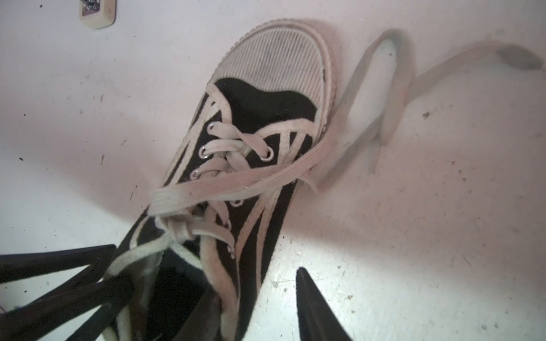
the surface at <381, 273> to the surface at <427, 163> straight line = 0.078 m.
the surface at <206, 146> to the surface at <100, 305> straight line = 0.109 m.
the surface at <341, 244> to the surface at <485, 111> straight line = 0.124 m.
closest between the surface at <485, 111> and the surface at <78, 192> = The surface at <485, 111>.
